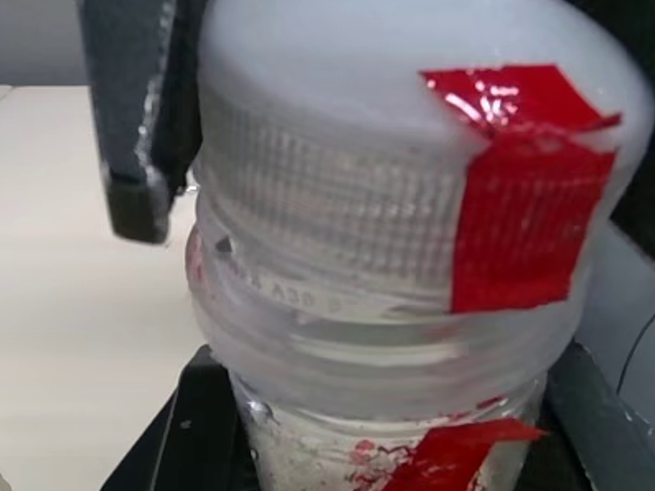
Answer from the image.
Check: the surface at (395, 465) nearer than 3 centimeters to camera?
no
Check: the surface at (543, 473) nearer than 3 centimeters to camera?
no
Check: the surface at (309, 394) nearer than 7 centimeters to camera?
yes
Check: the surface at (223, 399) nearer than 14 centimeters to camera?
yes
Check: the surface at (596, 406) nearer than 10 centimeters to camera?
yes
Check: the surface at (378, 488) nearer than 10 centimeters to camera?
yes
